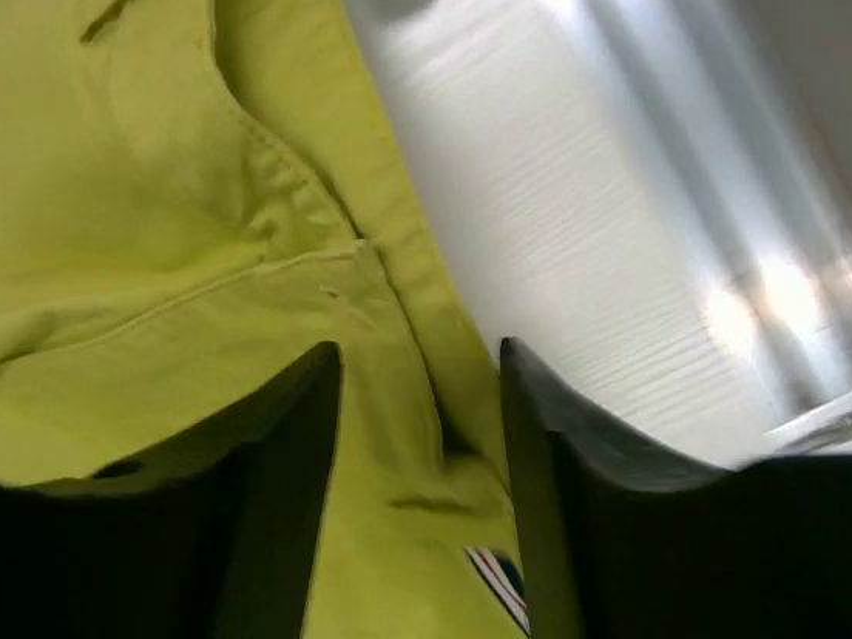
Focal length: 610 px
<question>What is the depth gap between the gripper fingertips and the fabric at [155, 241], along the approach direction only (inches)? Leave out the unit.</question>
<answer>2.2</answer>
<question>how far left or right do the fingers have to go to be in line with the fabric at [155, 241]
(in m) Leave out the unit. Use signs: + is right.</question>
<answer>-0.089</answer>
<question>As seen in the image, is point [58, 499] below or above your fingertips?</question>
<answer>below</answer>
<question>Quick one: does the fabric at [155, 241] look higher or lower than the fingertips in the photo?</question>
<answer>higher</answer>
